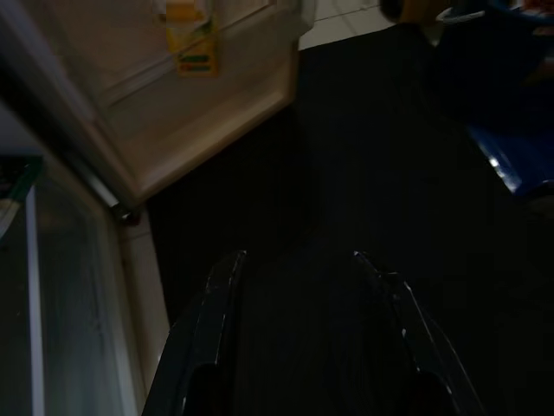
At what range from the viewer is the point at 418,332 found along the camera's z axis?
2.85 inches

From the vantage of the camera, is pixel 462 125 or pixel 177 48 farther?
pixel 462 125

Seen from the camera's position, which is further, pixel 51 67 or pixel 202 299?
pixel 51 67

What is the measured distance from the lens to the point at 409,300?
80 mm

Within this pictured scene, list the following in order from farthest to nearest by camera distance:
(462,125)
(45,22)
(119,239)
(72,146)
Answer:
(462,125) > (119,239) > (72,146) > (45,22)

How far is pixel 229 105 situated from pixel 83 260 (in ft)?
1.41

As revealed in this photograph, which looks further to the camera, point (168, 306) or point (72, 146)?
point (168, 306)

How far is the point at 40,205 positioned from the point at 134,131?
175 millimetres

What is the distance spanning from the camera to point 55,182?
55.9 centimetres

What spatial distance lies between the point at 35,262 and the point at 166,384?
50.3 centimetres

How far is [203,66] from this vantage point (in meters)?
0.56

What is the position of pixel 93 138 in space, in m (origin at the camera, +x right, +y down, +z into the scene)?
(-0.275, -0.102, 0.519)

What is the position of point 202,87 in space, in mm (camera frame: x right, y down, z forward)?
(-136, -211, 623)

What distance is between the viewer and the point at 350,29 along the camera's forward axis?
1.04m

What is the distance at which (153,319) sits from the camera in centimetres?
67.4

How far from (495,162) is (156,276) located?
2.659 ft

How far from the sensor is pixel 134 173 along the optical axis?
2.219ft

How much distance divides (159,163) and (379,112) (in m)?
0.55

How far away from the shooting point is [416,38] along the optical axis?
1.02m

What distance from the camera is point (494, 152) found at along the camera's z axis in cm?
84.5

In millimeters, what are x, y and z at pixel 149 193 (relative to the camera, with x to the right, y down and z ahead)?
(-268, -28, 724)

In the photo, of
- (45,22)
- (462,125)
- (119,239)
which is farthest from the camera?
(462,125)

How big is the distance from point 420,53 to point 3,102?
38.24 inches
